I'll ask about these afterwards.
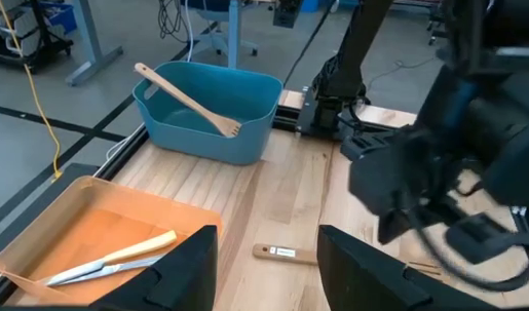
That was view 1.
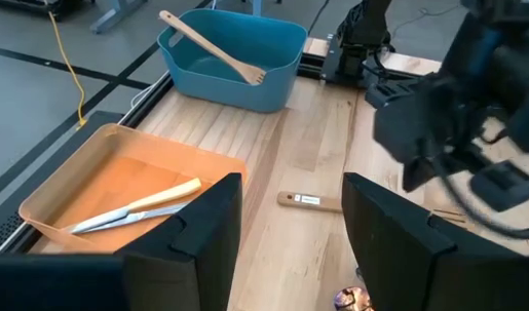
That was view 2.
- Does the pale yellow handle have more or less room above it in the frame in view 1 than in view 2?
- more
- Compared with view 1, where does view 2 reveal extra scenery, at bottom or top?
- bottom
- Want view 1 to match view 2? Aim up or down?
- down
